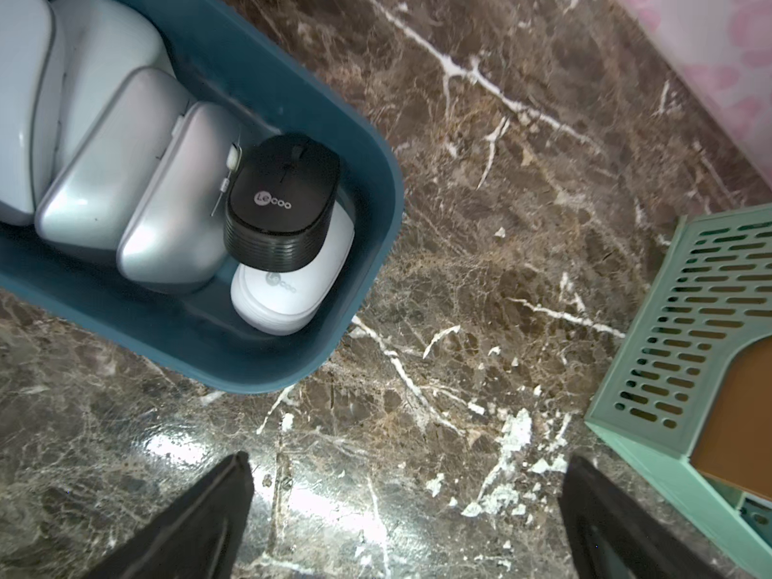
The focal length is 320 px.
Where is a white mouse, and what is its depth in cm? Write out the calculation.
Position in the image: (292, 300)
Edges: (241, 316), (352, 243)
Span in pixels = sqrt((352 - 241)^2 + (316 - 243)^2) = 133 px
Actual span: about 8.8 cm
Distance = focal length * actual span / span in pixels = 320 * 8.8 / 133 = 21.2 cm
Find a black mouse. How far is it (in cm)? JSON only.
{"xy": [282, 196], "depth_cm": 19.4}
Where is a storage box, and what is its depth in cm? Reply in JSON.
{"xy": [377, 165], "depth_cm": 21.6}
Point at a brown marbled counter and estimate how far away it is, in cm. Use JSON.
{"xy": [503, 251], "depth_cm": 30.2}
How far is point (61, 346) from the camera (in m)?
0.201
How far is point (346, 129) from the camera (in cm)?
20.8
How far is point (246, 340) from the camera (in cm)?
22.9
